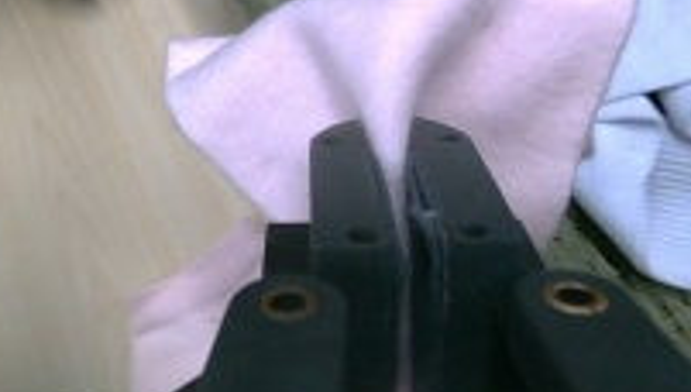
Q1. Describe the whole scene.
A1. Two dark gripper jaws reach up from the bottom of the view and hold a fold of light pink fabric. Pale blue fabric lies to the right, and a light wood-toned surface shows on the left. The picture is somewhat blurry.

Q2. how far away is pixel (x=180, y=218) from the camera in this shot
(in mm) No need to be exact. Don't use digits.
A2. Three hundred thirty-nine millimetres

Q3. the depth at pixel (x=97, y=359)? (in mm) No need to be exact. Don't use digits.
A3. Three hundred twenty-six millimetres

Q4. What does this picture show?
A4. A black gripper is pinching a piece of pale pink cloth between its two jaws.

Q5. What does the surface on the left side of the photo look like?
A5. It is a light tan surface that looks like wood.

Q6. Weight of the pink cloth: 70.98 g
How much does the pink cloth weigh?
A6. The pink cloth weighs 70.98 g.

Q7. Compare the depth of pixel (x=634, y=101) and pixel (x=29, y=297). Which is farther?
A7. Pixel (x=29, y=297)

Q8. Depth estimate for the point at (x=452, y=49), please. (in mm) No need to be exact. Don't use digits.
A8. One hundred twenty-nine millimetres

